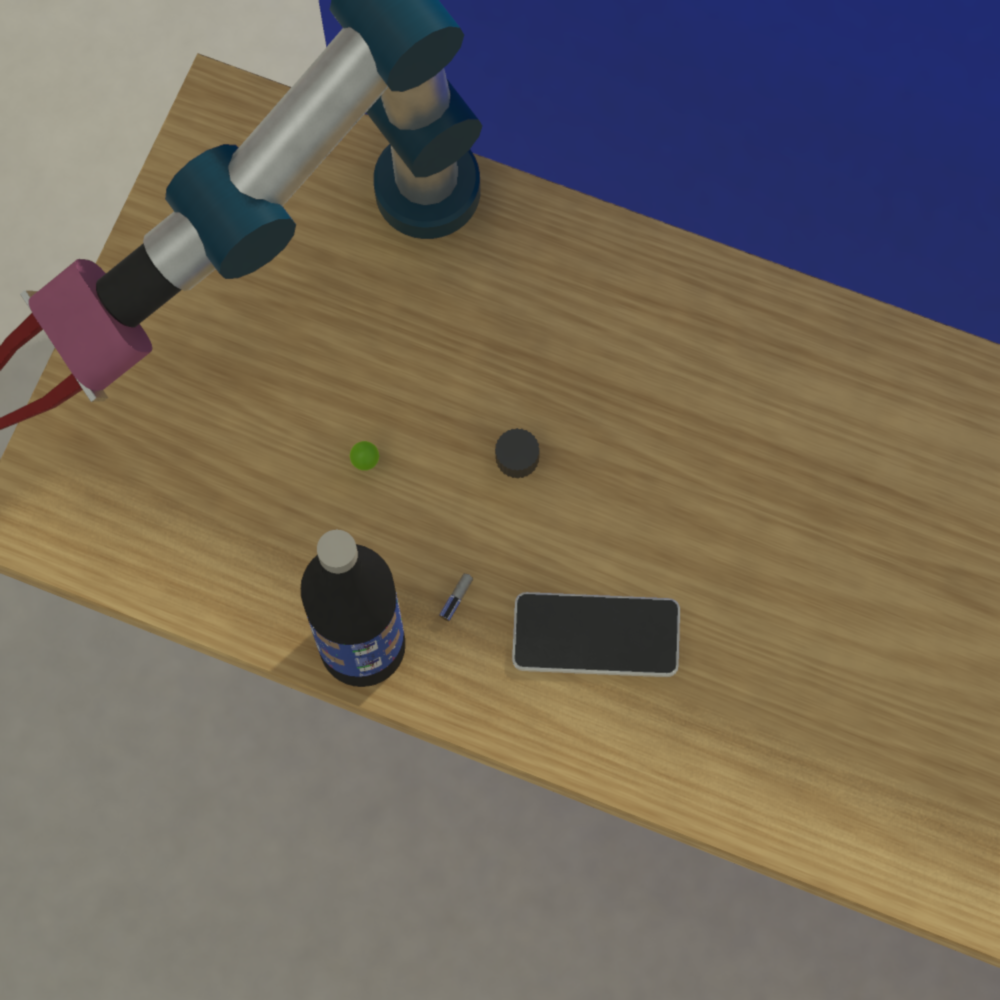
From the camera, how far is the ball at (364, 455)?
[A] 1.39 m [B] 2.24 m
[B]
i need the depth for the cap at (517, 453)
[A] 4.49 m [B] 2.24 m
[B]
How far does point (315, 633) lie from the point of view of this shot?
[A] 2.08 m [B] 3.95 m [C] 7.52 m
[A]
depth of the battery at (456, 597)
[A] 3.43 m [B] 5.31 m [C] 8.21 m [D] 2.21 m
[D]
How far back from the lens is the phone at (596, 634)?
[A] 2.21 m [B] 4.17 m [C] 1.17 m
[A]
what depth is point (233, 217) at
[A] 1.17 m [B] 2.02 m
[B]
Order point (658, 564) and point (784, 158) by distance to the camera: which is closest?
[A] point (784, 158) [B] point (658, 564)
[B]
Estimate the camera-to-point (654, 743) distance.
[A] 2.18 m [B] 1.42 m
[A]
